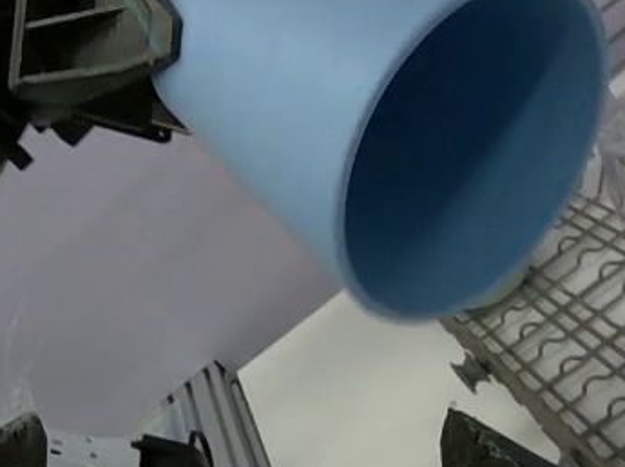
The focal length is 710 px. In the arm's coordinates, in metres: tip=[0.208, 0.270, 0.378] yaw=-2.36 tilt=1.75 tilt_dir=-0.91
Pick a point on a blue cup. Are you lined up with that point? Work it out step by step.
Blue cup: at (404, 105)
Spot straight below the gripper: below the image
Error right in the image ≈ 0.059 m
Error up in the image ≈ 0.118 m
Image right, in the arm's axes = (cos(yaw), sin(yaw)) = (cos(-2.36), sin(-2.36)) = (-0.710, -0.704)
Image up, in the arm's axes = (-sin(yaw), cos(yaw)) = (0.704, -0.710)
Move = error right × image right + error up × image up = 0.059 × (-0.710, -0.704) + 0.118 × (0.704, -0.710) = (0.041, -0.125) m
New position = tip + move = (0.208, 0.270) + (0.041, -0.125) = (0.249, 0.145) m
Distance to move = √(0.041² + (-0.125)²) = 0.132 m
Lined up (within 0.02 m)? 0.132 ≥ 0.02, so no
